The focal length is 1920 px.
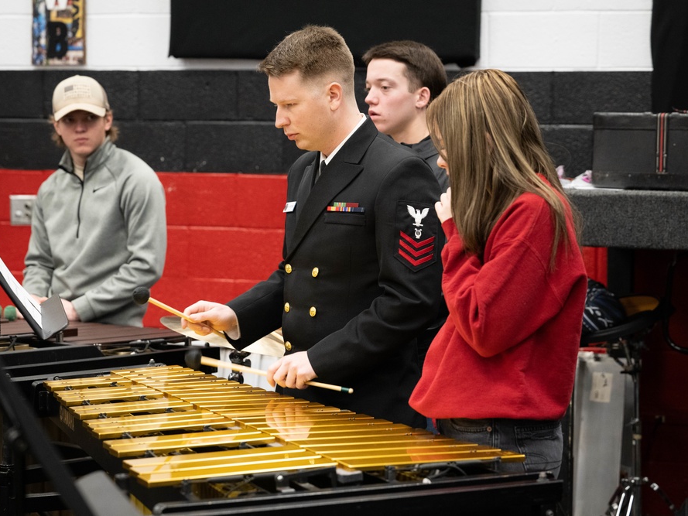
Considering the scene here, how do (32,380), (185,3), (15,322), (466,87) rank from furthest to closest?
(185,3) → (15,322) → (32,380) → (466,87)

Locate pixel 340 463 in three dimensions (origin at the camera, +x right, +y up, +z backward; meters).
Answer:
(-0.01, -0.37, -3.51)

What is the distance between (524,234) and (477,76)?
518mm

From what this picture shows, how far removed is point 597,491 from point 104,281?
2.10 m

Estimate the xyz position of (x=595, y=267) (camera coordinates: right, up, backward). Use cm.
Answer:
(111, -4, -849)

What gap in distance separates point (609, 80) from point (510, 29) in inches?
20.2

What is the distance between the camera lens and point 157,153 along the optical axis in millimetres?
9447

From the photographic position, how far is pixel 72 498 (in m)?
2.13

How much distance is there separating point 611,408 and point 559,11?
1897mm

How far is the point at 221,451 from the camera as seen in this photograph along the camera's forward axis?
370 centimetres

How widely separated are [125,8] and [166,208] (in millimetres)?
999

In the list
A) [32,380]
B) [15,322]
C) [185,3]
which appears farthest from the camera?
[185,3]

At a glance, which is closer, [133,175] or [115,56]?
[133,175]

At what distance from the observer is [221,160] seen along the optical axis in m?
9.32

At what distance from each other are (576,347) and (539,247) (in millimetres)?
285

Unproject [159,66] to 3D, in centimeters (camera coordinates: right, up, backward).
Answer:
(-90, 94, -936)

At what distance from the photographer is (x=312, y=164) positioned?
520cm

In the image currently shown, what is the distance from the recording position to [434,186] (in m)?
4.79

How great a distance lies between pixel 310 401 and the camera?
4748mm

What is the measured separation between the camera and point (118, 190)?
7.53m

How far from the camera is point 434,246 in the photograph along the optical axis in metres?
4.63
